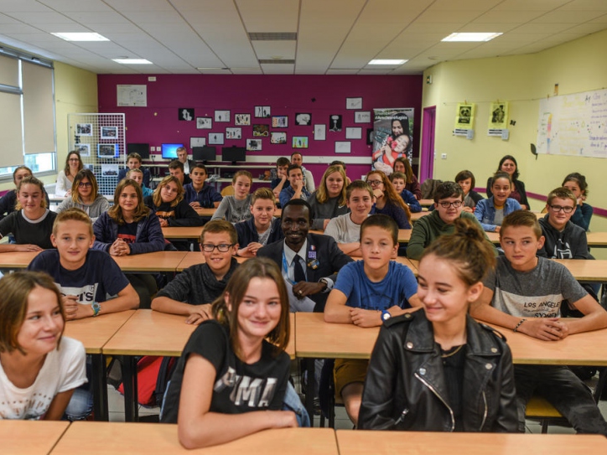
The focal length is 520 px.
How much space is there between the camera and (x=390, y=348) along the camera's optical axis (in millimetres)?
1719

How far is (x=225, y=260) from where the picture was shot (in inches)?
107

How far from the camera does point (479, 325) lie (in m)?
1.77

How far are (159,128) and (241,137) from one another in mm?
1866

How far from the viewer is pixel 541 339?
7.71ft

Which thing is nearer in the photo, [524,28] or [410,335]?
[410,335]

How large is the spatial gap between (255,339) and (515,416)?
877 mm

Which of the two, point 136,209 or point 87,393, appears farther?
point 136,209

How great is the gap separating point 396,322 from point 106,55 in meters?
8.56

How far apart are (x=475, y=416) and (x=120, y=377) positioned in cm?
169

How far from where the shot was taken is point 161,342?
2.21 meters

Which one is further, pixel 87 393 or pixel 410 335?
pixel 87 393

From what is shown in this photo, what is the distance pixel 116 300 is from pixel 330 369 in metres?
1.12

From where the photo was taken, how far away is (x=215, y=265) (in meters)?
2.72

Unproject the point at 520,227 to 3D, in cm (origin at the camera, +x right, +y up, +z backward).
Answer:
(104, 0, -259)

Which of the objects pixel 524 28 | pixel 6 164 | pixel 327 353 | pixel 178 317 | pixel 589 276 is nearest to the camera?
pixel 327 353

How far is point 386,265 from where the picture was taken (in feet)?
8.64

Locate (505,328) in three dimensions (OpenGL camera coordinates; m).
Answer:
(0.93, -0.47, -2.47)

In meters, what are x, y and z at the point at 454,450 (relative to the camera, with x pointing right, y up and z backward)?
(0.42, -0.63, -1.49)

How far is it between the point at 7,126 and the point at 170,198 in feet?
14.7

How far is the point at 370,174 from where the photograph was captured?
215 inches

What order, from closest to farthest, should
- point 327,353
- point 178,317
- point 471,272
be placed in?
point 471,272 < point 327,353 < point 178,317

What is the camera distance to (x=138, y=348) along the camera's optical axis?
7.04ft
